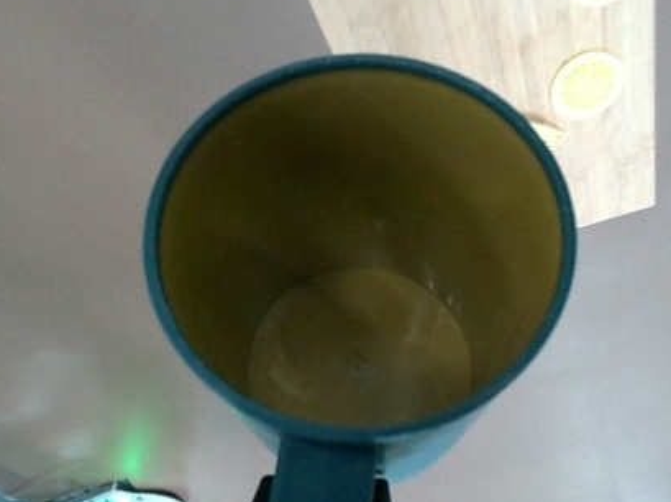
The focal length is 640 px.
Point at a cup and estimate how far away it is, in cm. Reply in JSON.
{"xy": [361, 223], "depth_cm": 18.7}
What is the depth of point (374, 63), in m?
0.14
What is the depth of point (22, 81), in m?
0.49
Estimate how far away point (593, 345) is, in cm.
83.4
